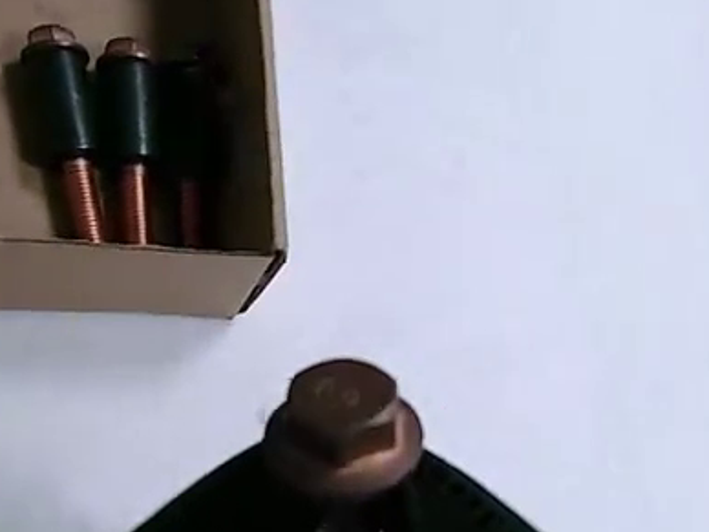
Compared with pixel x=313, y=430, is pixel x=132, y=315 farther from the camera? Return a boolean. True
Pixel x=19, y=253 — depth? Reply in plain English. The camera sees pixel x=19, y=253 at a depth of 0.227 meters.
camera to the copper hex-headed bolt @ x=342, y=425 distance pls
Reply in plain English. The copper hex-headed bolt @ x=342, y=425 lies at roughly 0.112 meters from the camera.
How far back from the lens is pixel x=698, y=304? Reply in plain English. Pixel x=698, y=304 lies at roughly 0.373 meters from the camera.
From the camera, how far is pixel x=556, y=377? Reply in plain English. The distance between the lens and pixel x=556, y=377 is 0.326 meters.
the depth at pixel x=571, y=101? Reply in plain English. The distance between the lens and pixel x=571, y=101 is 0.399 meters.
